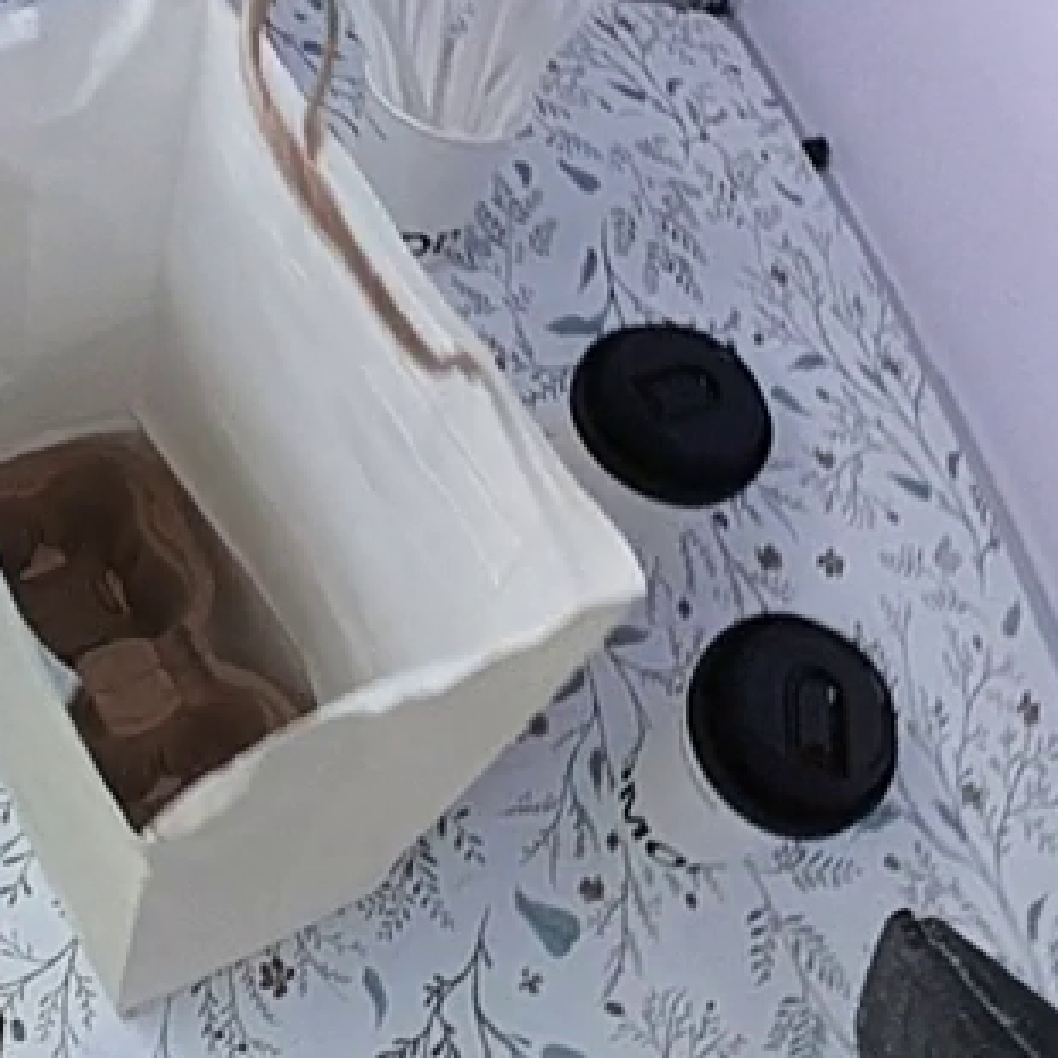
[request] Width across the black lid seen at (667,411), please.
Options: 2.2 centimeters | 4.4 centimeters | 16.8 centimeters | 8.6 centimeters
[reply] 8.6 centimeters
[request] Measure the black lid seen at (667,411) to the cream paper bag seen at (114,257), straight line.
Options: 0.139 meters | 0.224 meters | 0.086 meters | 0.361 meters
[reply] 0.224 meters
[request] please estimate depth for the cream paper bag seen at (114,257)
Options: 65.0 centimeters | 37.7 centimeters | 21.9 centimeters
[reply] 37.7 centimeters
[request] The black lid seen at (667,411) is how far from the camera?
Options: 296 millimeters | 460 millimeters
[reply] 460 millimeters
